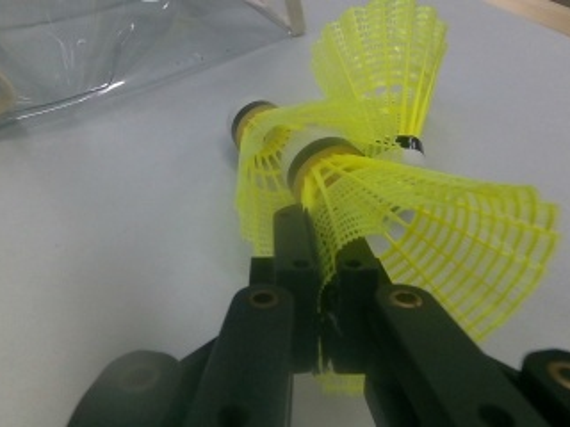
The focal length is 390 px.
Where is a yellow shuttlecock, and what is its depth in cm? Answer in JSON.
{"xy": [380, 48], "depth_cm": 16.1}
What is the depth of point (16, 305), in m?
0.140
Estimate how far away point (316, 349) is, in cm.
8.2
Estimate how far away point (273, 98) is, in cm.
21.8
